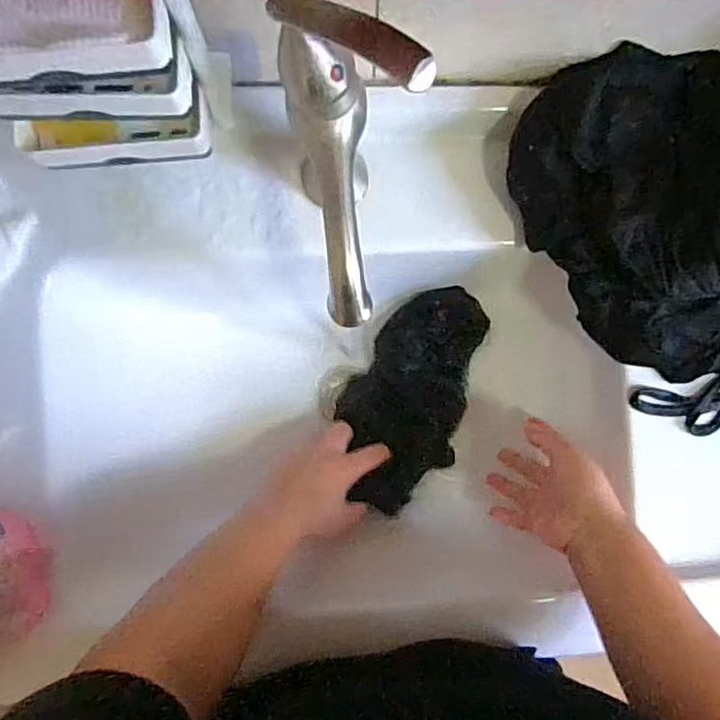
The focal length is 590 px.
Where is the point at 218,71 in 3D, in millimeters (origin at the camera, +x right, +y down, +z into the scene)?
(-99, -201, 453)

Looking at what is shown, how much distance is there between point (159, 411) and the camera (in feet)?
1.858

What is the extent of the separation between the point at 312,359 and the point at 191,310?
4.99 inches

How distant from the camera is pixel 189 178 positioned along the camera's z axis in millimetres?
514

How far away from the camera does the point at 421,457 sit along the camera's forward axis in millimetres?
585

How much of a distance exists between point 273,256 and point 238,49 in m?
0.147

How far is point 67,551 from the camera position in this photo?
19.29 inches

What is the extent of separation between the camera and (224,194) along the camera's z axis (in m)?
0.513

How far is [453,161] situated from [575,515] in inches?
12.06

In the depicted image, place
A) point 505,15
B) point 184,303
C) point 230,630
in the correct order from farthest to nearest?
point 184,303
point 505,15
point 230,630

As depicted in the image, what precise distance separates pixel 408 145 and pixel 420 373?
208 millimetres

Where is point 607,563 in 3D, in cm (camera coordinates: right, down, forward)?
(18.4, 15.2, 41.3)

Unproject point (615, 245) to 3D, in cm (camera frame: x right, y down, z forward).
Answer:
(20.2, -8.8, 46.7)

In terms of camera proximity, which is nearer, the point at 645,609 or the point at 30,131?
the point at 645,609

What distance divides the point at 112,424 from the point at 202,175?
228mm

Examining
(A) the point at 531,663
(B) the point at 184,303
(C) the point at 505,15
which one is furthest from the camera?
(B) the point at 184,303

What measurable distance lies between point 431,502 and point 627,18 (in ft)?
1.403

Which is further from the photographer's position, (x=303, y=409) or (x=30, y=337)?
(x=303, y=409)

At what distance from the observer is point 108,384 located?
53.9 cm

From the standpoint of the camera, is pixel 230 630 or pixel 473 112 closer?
pixel 230 630

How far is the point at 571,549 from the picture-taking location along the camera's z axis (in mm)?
434

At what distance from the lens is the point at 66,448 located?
0.505 meters

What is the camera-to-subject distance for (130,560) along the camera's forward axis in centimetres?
52.7
